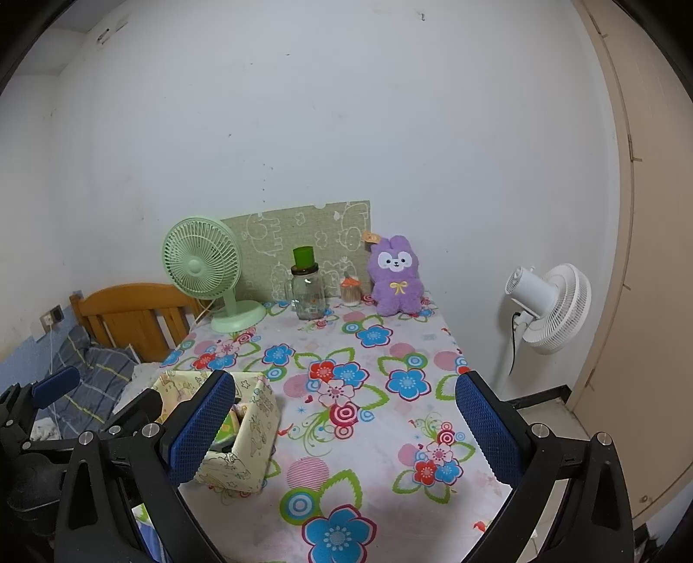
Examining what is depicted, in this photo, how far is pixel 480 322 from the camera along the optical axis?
0.849 meters

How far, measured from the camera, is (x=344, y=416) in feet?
1.290

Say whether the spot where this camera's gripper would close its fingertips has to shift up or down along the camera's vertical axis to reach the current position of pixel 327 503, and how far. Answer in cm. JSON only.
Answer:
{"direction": "down", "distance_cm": 21.8}

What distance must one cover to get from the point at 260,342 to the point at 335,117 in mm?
628

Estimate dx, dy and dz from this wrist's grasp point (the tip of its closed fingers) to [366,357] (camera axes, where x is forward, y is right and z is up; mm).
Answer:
(400, 44, -86)

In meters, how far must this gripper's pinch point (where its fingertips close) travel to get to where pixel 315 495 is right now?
0.258

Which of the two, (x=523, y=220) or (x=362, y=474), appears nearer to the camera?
(x=362, y=474)

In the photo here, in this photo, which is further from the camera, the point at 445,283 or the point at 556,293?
the point at 445,283

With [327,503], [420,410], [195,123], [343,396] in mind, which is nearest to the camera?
[327,503]

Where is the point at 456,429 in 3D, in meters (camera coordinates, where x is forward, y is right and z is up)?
(0.336, 0.166, -0.197)

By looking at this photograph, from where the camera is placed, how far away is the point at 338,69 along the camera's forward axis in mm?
545

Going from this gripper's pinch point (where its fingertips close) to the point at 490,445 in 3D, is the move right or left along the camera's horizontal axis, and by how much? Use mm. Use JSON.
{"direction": "right", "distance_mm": 52}

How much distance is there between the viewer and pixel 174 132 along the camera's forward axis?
0.607m

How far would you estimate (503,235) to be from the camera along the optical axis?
72.4 centimetres

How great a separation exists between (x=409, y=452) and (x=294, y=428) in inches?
7.00

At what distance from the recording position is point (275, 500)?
0.259 m

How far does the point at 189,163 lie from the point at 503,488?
1.043 m

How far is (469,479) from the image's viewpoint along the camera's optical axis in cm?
25.5

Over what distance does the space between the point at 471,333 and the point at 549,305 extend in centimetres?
32.0

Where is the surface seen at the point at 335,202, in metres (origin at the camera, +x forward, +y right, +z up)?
(0.712, -0.025, 0.264)

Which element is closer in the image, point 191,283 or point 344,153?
point 191,283

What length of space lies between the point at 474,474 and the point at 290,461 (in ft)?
0.825

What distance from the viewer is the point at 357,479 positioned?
287mm

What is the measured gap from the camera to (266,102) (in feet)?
1.928

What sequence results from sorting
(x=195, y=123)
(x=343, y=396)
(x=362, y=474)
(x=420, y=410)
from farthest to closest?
(x=195, y=123) → (x=343, y=396) → (x=420, y=410) → (x=362, y=474)

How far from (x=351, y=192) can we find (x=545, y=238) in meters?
0.683

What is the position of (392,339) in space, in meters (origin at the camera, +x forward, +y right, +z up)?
(0.577, 0.106, -0.094)
